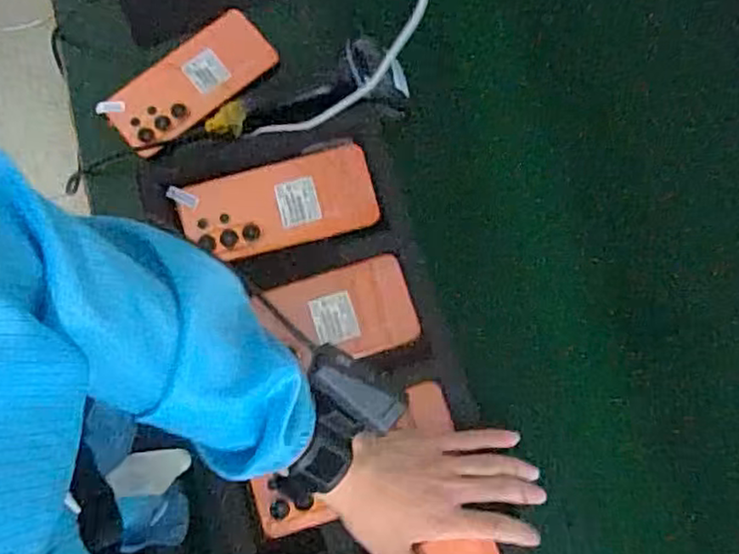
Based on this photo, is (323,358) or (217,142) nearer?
(323,358)

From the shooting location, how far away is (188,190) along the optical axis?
581mm

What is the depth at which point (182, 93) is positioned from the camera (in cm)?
64.3

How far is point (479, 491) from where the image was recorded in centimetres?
48.9

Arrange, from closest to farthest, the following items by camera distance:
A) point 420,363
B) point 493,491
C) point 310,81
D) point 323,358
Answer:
point 323,358
point 493,491
point 420,363
point 310,81

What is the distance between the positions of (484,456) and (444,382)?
0.068 meters

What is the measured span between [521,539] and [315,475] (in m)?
0.167

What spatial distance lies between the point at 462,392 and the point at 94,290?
0.316 meters

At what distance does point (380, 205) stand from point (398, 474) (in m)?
0.226

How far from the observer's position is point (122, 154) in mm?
629

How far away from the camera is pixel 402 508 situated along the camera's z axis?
1.550ft

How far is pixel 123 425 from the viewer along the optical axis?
47.4 cm

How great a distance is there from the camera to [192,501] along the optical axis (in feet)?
1.705

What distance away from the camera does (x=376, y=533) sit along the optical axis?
47.4 cm

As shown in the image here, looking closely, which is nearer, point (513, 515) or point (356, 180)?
point (513, 515)

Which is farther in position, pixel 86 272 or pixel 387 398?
pixel 387 398

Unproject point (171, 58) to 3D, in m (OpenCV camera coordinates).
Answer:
(-0.195, -0.215, 0.650)

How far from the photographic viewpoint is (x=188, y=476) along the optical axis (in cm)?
52.3

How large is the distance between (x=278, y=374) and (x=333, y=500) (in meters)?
0.131

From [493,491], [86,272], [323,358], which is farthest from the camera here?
[493,491]

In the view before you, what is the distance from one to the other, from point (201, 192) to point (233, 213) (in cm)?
3.5

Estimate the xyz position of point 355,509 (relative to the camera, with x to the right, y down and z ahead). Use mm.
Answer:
(-10, 165, 470)

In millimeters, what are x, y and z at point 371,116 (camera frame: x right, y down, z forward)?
(2, -143, 589)
